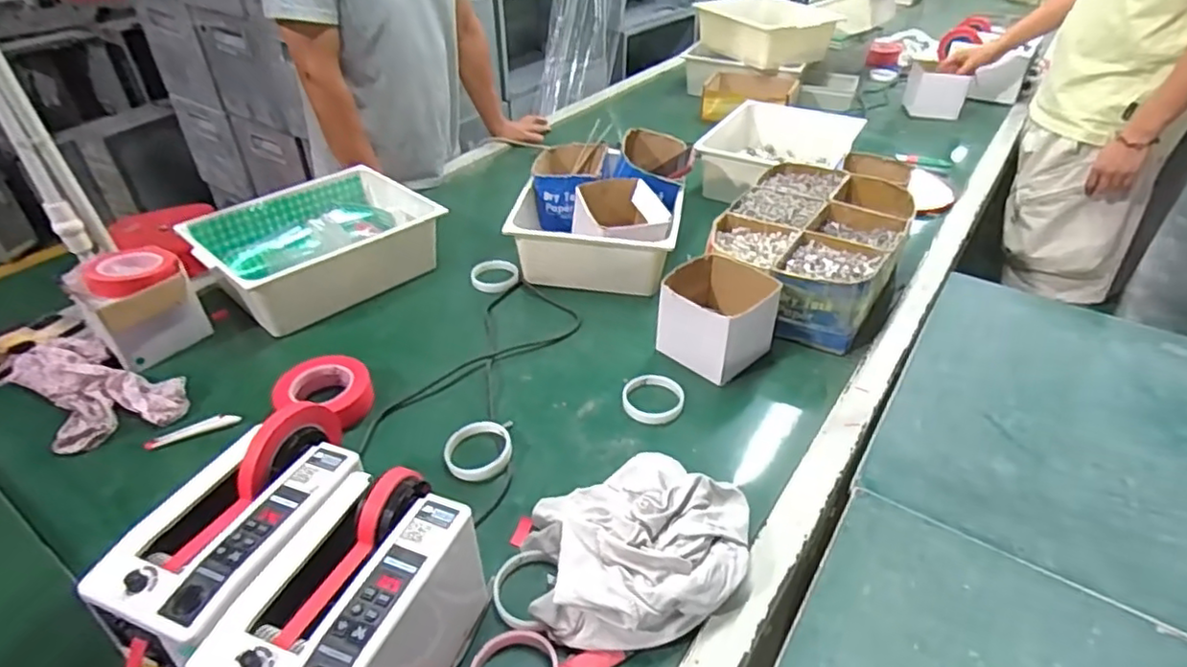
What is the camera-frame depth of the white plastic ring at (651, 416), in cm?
91.0
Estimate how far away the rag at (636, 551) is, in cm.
68.5
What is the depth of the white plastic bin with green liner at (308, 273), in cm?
116.7
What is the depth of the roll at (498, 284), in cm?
117.4
